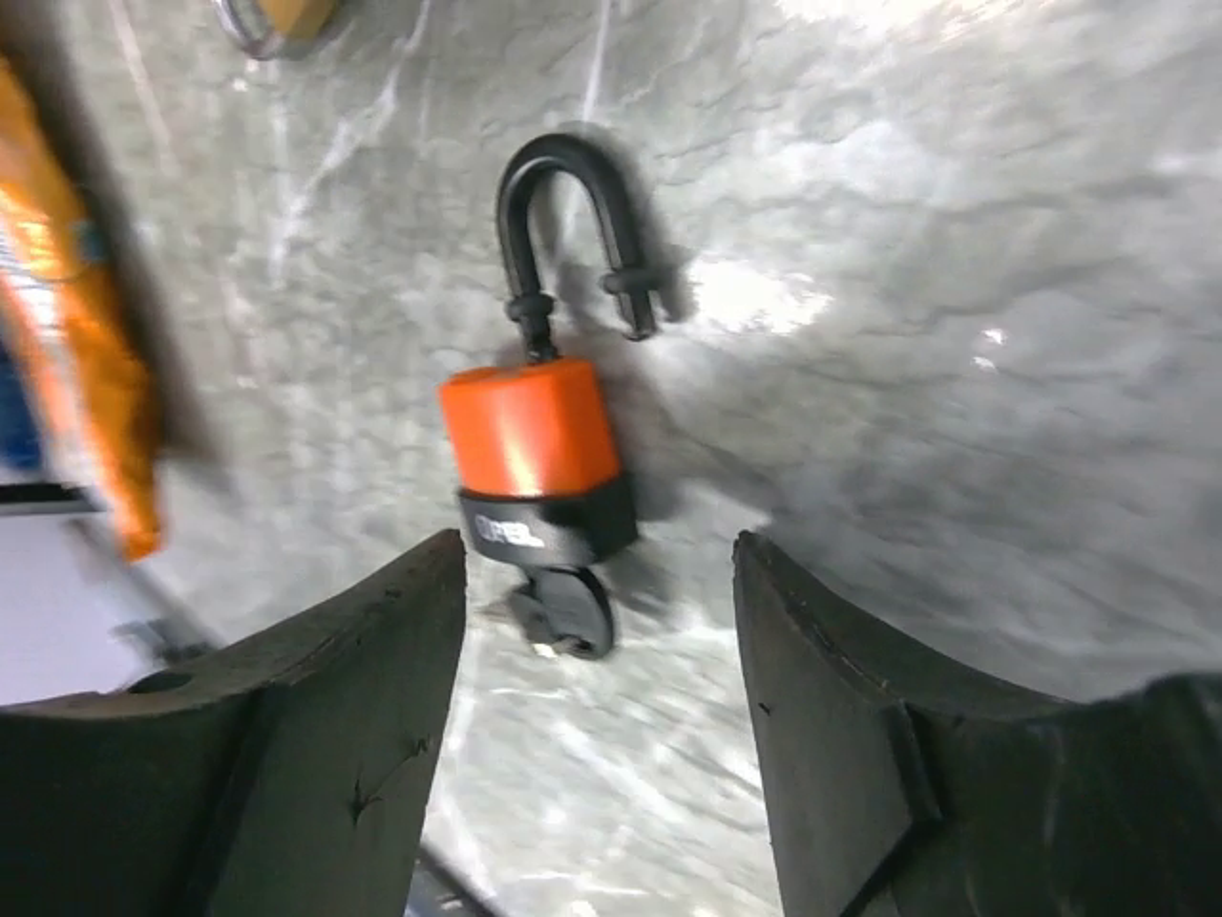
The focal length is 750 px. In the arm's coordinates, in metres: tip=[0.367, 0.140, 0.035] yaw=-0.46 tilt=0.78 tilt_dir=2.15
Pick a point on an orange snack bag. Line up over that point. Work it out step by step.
Orange snack bag: at (62, 310)
Spot straight below the gripper: (668, 501)
Gap right in the picture: about -0.288 m
Gap up in the picture: about -0.008 m (measured in the arm's xy plane; from this camera angle, the point appears above the landing spot)
Picture right, in the arm's axes = (cos(yaw), sin(yaw)) = (cos(-0.46), sin(-0.46)) = (0.896, -0.444)
Picture up, in the arm's axes = (-sin(yaw), cos(yaw)) = (0.444, 0.896)
Move = gap right * picture right + gap up * picture up = -0.288 * (0.896, -0.444) + (-0.008) * (0.444, 0.896) = (-0.262, 0.121) m
Target = tip + move = (0.367, 0.140) + (-0.262, 0.121) = (0.105, 0.261) m
Length of the move = sqrt((-0.262)^2 + 0.121^2) = 0.289 m
Lined up before moving (within 0.02 m)? 0.289 >= 0.02, so no
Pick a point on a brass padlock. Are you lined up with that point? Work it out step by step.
Brass padlock: at (294, 29)
Spot straight below the gripper: (668, 501)
Gap right in the picture: about -0.099 m
Gap up in the picture: about 0.090 m
Picture right, in the arm's axes = (cos(yaw), sin(yaw)) = (cos(-0.46), sin(-0.46)) = (0.896, -0.444)
Picture up, in the arm's axes = (-sin(yaw), cos(yaw)) = (0.444, 0.896)
Move = gap right * picture right + gap up * picture up = -0.099 * (0.896, -0.444) + 0.090 * (0.444, 0.896) = (-0.049, 0.125) m
Target = tip + move = (0.367, 0.140) + (-0.049, 0.125) = (0.318, 0.265) m
Length of the move = sqrt((-0.049)^2 + 0.125^2) = 0.134 m
Lined up (within 0.02 m)? 0.134 >= 0.02, so no
